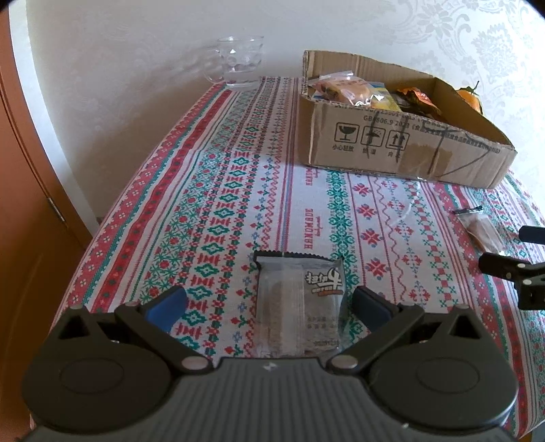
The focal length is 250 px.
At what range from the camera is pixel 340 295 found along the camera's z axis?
0.460ft

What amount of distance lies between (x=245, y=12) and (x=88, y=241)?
876 mm

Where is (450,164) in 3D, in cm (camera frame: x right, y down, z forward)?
(18.2, -6.4, 20.2)

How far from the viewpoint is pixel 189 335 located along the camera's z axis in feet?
0.439

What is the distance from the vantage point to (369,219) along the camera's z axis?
19.6 cm

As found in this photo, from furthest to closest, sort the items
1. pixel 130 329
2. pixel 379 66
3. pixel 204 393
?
1. pixel 379 66
2. pixel 130 329
3. pixel 204 393

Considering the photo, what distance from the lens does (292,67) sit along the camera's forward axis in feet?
1.366

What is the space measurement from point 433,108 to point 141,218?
37.5 cm

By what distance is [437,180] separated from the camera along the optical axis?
223 mm

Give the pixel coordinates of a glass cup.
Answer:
(239, 62)

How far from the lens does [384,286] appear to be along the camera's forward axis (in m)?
0.155

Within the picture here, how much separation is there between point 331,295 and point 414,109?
1.087 feet

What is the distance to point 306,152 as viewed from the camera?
0.225 metres

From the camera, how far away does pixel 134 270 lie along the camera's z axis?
16.3 centimetres

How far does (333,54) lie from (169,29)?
0.323 m

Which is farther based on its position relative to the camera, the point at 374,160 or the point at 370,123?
the point at 374,160

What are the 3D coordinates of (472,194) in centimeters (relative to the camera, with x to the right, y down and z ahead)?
(23.8, -4.0, 22.5)

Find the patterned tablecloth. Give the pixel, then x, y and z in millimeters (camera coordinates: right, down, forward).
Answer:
(211, 190), at (-52, -34, 219)

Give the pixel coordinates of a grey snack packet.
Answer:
(299, 306)

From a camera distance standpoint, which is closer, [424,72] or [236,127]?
[236,127]
